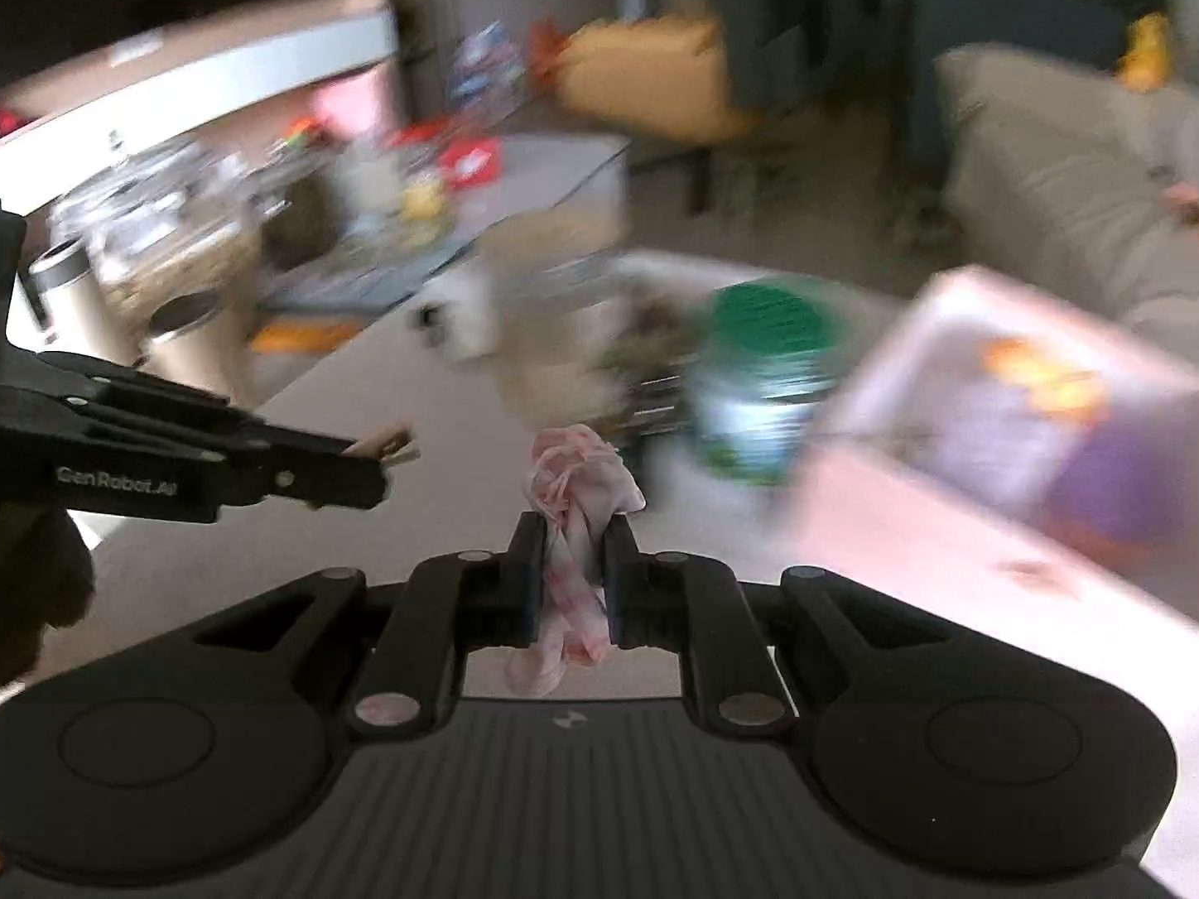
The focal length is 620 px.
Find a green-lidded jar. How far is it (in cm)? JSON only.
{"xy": [766, 366], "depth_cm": 25.5}
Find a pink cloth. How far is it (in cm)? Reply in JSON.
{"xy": [582, 508], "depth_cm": 11.9}
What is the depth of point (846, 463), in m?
0.222
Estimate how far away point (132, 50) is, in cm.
131.1
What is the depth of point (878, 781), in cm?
4.2
